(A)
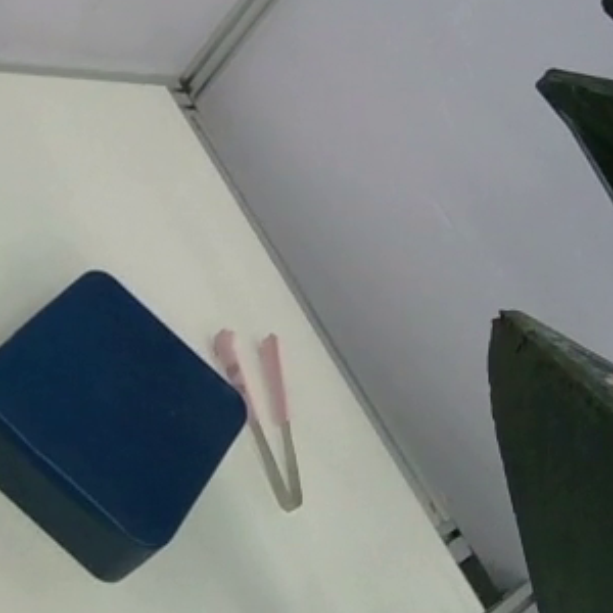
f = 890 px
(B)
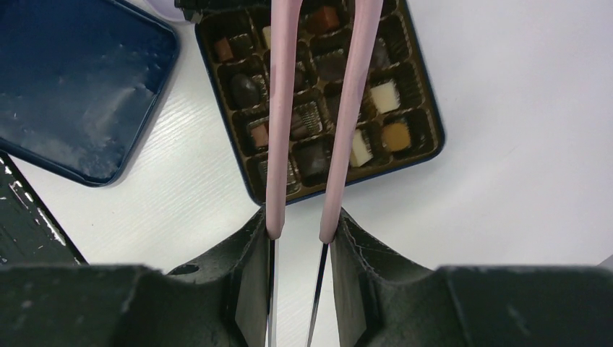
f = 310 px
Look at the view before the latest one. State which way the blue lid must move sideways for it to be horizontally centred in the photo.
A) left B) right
B
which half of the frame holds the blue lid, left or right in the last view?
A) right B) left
B
